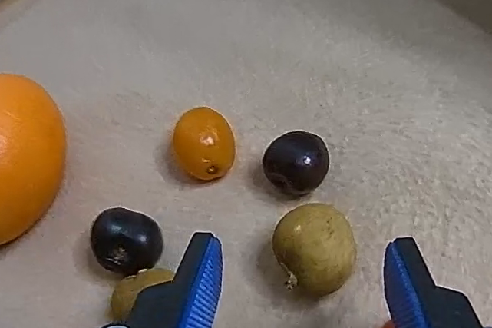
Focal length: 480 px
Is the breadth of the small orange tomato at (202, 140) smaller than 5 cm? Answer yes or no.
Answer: yes
